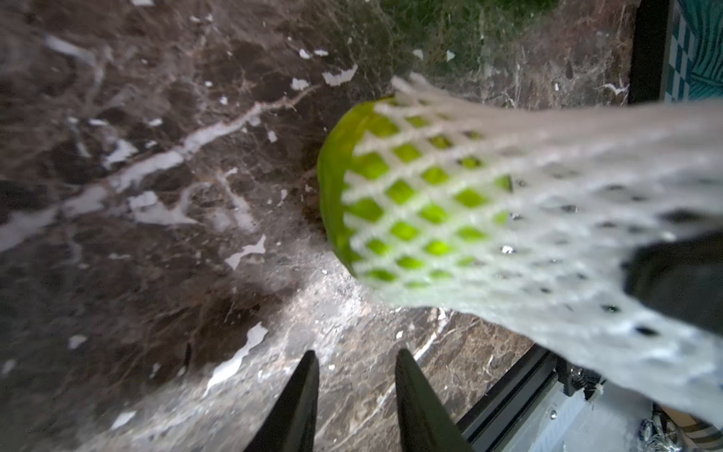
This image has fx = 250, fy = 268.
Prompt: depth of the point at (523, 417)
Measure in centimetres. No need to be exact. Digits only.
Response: 26

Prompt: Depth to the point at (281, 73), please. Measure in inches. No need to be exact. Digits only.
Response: 5

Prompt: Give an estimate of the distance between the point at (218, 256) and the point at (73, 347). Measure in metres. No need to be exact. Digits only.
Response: 0.05

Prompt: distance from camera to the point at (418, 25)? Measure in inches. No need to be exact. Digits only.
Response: 6

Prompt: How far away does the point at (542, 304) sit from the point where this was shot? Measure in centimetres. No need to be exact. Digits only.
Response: 7

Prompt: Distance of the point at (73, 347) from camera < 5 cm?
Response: Nope.

